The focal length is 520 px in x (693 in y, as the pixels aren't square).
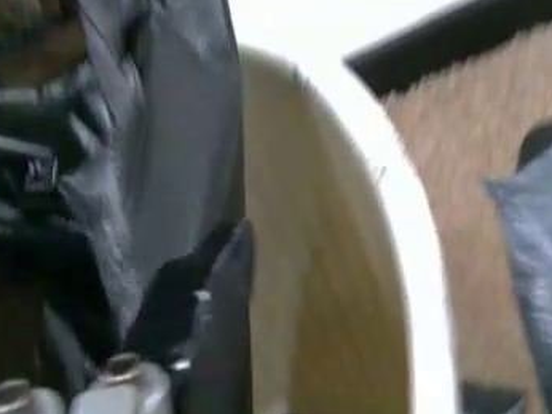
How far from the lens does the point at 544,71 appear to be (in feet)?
1.536

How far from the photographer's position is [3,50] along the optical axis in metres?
0.213

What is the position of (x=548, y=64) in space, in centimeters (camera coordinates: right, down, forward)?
(25.7, -10.1, 46.9)

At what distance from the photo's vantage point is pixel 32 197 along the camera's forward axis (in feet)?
0.726

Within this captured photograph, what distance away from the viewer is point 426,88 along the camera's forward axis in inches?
20.12

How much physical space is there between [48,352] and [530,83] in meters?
0.432

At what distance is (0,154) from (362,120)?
0.478 ft

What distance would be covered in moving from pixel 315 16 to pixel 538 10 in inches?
8.50

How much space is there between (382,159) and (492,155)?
13.76 inches

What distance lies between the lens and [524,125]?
45.3cm

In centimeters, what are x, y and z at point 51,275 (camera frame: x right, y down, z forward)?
(-9.8, 2.3, 24.1)

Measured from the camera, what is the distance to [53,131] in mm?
214

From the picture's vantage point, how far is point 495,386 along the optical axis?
367 millimetres

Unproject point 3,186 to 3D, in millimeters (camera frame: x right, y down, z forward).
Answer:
(-109, -6, 223)

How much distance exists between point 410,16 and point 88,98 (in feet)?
1.135

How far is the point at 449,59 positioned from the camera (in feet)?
1.653

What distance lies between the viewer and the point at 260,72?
187mm
